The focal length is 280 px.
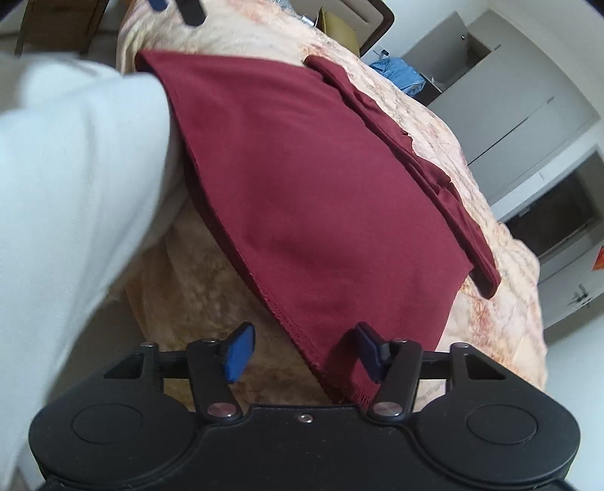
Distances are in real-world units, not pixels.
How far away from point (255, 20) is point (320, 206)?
21.88 inches

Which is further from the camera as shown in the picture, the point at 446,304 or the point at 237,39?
the point at 237,39

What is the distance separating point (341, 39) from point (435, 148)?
1.187 meters

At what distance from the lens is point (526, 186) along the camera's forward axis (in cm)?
214.8

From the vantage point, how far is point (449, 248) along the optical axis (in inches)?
11.77

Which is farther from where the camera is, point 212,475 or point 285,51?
point 285,51

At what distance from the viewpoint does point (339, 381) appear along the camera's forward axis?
0.131 m

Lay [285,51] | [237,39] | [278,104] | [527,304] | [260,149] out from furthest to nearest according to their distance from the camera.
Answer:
[527,304] → [285,51] → [237,39] → [278,104] → [260,149]

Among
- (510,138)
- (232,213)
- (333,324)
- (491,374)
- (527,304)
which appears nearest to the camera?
(491,374)

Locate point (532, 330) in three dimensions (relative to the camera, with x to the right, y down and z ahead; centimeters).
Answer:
(52.9, 16.4, 48.4)

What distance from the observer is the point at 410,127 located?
802mm

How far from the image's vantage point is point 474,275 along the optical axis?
358 millimetres

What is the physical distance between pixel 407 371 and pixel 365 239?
0.141m

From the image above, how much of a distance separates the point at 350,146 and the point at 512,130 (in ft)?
9.870

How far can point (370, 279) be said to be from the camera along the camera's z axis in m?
0.191

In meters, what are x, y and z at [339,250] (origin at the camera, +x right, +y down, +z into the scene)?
(0.022, -0.006, 0.188)

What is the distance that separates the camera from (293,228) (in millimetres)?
181

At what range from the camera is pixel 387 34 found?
79.47 inches

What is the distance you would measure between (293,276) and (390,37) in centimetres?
305.7

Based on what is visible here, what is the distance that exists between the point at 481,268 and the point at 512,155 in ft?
9.175

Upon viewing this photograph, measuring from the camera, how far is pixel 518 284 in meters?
0.602

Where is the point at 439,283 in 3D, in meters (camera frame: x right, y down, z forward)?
(0.121, 0.021, 0.234)

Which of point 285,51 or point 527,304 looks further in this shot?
point 527,304
